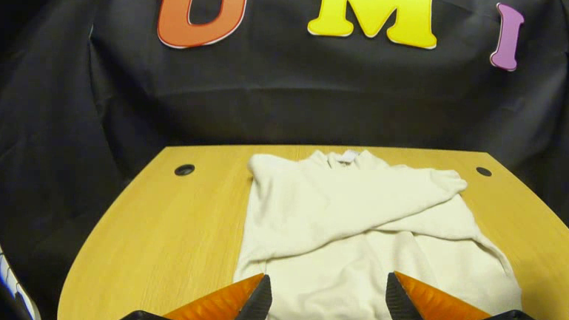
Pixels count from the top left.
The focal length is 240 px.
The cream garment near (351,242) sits 312mm from the camera.
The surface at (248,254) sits 303mm from the camera.
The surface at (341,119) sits 603mm from the camera.
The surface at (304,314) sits 216mm from the camera.
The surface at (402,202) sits 371mm from the camera.
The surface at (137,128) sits 666mm from the camera.
